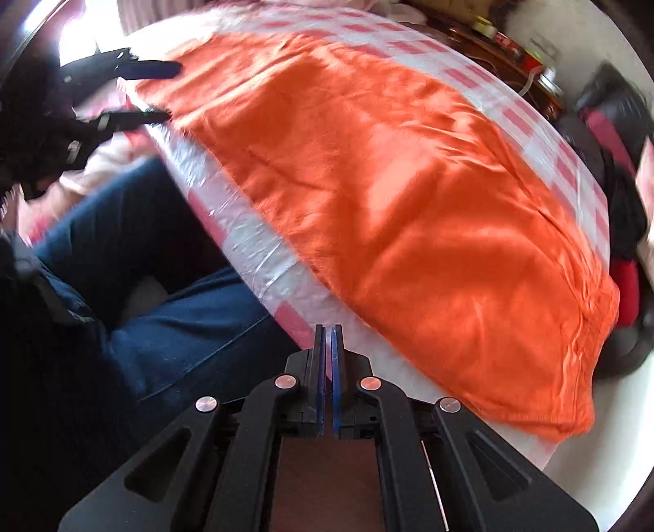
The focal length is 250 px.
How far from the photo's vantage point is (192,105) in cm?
18.9

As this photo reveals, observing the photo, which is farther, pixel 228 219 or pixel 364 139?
pixel 364 139

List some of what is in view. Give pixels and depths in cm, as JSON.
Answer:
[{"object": "checked table", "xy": [245, 245], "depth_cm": 15.0}]

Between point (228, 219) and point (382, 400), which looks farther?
point (228, 219)

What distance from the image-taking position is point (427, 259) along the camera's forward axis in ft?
0.490

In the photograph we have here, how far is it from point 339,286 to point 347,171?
0.276 ft

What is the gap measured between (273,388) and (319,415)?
1.6 cm

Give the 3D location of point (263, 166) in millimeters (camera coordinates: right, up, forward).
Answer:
(-47, 76, 167)

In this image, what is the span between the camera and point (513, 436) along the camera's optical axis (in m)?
0.121

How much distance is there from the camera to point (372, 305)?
142 millimetres

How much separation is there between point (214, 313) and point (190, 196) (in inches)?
4.67

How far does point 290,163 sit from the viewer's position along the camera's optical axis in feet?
0.551

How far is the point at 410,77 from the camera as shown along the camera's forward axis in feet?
0.667

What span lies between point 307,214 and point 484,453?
0.151m

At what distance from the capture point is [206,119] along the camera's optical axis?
0.181 m

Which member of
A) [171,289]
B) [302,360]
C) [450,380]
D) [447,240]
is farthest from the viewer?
[171,289]

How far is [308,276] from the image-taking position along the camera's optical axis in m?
0.147

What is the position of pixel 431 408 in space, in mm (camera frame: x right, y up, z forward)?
(33, -44, 68)
